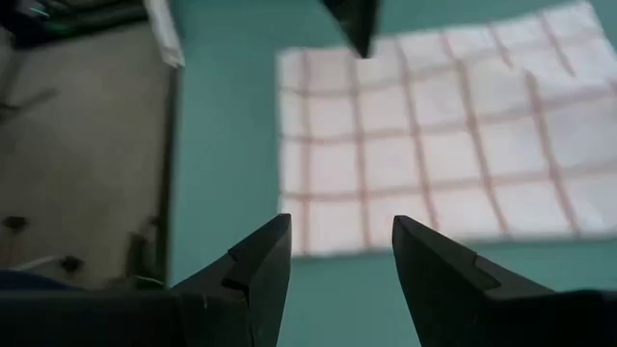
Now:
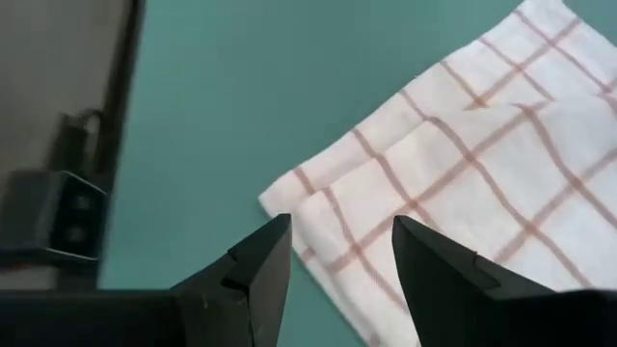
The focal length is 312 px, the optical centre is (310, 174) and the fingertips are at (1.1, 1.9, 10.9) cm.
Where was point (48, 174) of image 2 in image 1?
[125, 279]
